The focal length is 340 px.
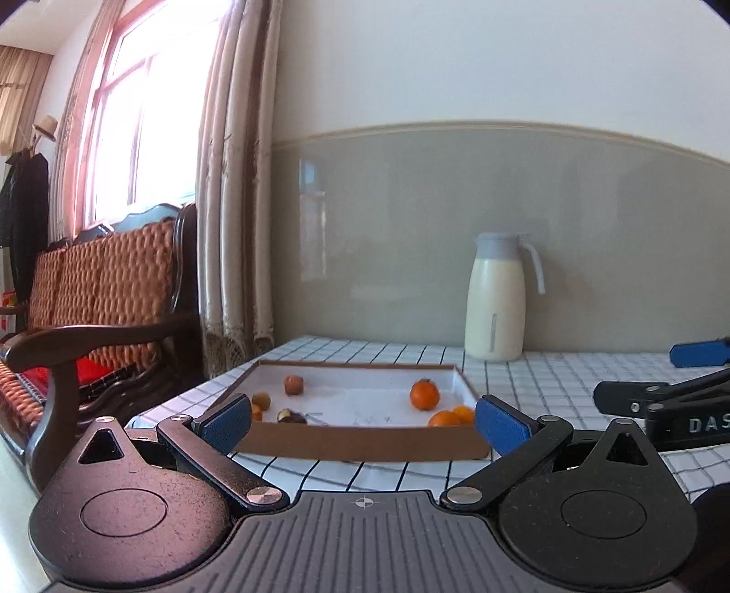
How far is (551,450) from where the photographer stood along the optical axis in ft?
0.243

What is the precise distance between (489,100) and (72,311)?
172.9 cm

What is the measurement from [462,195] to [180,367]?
35.28 inches

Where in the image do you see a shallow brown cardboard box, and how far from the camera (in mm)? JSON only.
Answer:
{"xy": [365, 443], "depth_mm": 353}

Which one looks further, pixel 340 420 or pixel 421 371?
pixel 421 371

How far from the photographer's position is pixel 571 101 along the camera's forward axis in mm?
649

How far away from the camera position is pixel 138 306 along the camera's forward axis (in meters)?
0.906

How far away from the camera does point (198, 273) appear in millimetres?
870

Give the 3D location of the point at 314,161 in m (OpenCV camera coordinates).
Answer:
(-0.142, -0.429, 0.880)

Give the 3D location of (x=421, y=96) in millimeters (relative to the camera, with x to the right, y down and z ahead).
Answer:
(153, -590, 773)

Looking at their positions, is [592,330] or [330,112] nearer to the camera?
[592,330]

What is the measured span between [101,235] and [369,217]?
1187 mm

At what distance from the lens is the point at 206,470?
67 mm

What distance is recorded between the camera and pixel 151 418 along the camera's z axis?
1.336 ft

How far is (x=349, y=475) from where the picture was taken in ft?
1.103

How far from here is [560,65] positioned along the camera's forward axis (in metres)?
0.634

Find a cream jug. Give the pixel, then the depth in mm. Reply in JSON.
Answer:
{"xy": [497, 301], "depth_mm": 675}

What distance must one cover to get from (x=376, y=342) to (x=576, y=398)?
1.740ft

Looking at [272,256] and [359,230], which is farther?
[272,256]

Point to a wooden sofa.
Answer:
[91, 319]
